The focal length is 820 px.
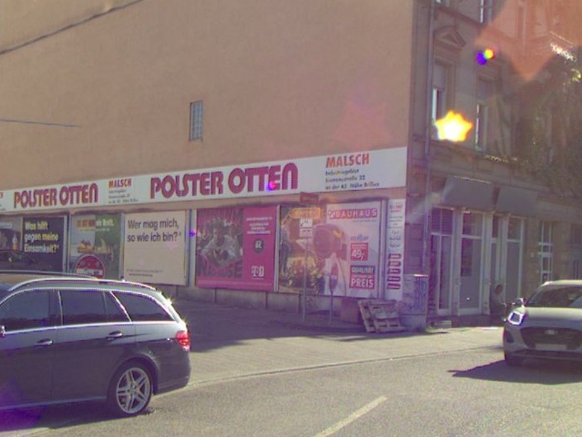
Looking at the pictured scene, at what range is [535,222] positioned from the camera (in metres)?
29.0

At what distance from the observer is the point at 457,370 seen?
14.1 metres

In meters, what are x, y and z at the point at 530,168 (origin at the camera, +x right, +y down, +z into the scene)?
(7.29, -1.44, 28.43)

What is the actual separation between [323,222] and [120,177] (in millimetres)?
10280

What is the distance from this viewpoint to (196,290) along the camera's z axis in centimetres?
2809

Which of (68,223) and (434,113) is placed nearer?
(434,113)

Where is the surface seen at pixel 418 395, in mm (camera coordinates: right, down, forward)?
(1562, 2183, 10985)

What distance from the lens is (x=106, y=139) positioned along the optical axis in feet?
105

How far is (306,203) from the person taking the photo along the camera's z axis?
21155 mm

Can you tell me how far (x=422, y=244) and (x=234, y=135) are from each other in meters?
7.37

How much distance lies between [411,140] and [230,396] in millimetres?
13474

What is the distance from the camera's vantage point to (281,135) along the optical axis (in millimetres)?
25744

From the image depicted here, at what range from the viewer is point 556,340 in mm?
15056

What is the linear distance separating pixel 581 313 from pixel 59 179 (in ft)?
80.2

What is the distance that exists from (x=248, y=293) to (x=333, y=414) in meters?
17.2

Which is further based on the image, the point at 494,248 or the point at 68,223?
the point at 68,223

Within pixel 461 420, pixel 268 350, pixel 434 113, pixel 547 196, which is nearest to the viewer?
pixel 461 420

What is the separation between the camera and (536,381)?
13.1 m

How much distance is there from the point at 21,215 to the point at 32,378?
2971cm

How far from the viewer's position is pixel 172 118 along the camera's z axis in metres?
29.3

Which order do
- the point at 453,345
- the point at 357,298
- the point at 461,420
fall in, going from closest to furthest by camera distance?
the point at 461,420 < the point at 453,345 < the point at 357,298

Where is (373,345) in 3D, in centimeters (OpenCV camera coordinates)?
(161, 251, 1738)

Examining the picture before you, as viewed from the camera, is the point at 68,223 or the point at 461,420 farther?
the point at 68,223
